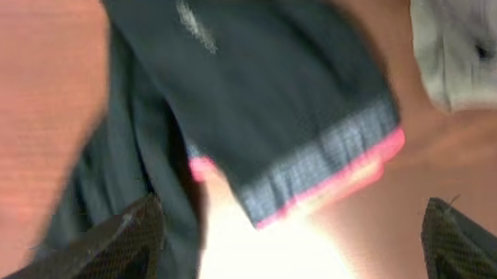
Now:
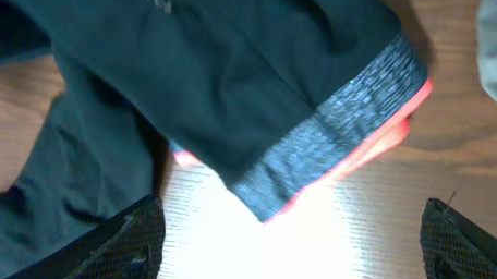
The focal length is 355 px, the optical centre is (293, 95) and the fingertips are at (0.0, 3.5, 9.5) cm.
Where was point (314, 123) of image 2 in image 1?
[315, 149]
